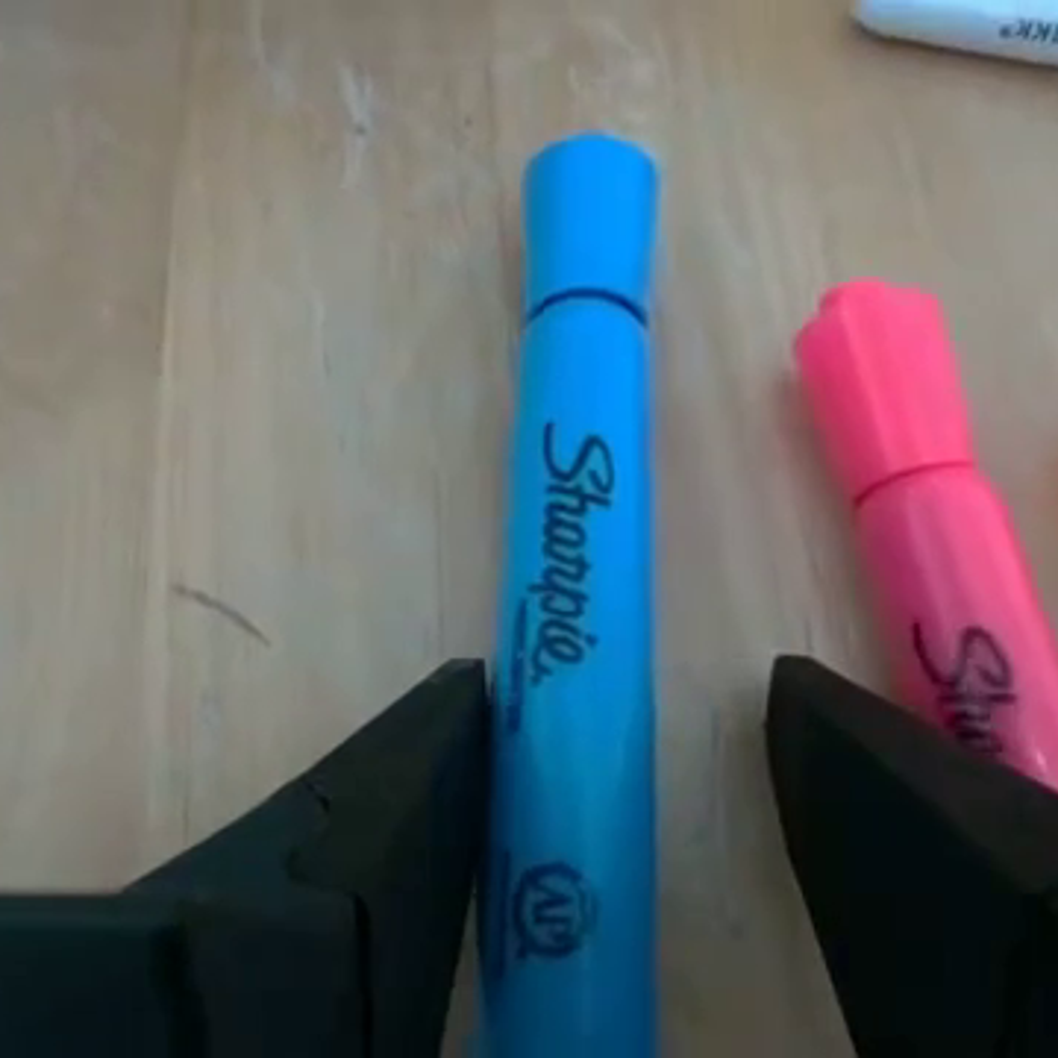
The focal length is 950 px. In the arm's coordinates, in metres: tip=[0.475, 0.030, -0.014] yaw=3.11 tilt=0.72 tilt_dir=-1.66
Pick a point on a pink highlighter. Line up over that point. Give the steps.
Pink highlighter: pixel (938, 559)
Spot straight below the gripper: (616, 693)
Error right in the picture ≈ 0.033 m
Error up in the picture ≈ 0.012 m
Picture right, in the arm's axes = (cos(yaw), sin(yaw)) = (cos(3.11), sin(3.11)) = (-1.000, 0.032)
Picture up, in the arm's axes = (-sin(yaw), cos(yaw)) = (-0.032, -1.000)
Move = error right × picture right + error up × picture up = 0.033 × (-1.000, 0.032) + 0.012 × (-0.032, -1.000) = (-0.033, -0.011) m
Goal = tip + move = (0.475, 0.030) + (-0.033, -0.011) = (0.442, 0.019) m
Distance to move = √((-0.033)² + (-0.011)²) = 0.035 m
Lined up to begin with (within 0.02 m)? 0.035 ≥ 0.02, so no
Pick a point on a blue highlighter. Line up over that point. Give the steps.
Blue highlighter: pixel (577, 530)
Spot straight below the gripper: (616, 693)
Error right in the picture ≈ -0.006 m
Error up in the picture ≈ 0.014 m
Picture right, in the arm's axes = (cos(yaw), sin(yaw)) = (cos(3.11), sin(3.11)) = (-1.000, 0.032)
Picture up, in the arm's axes = (-sin(yaw), cos(yaw)) = (-0.032, -1.000)
Move = error right × picture right + error up × picture up = -0.006 × (-1.000, 0.032) + 0.014 × (-0.032, -1.000) = (0.006, -0.014) m
Goal = tip + move = (0.475, 0.030) + (0.006, -0.014) = (0.481, 0.016) m
Distance to move = √(0.006² + (-0.014)²) = 0.015 m
Lined up to begin with (within 0.02 m)? 0.015 < 0.02, so yes
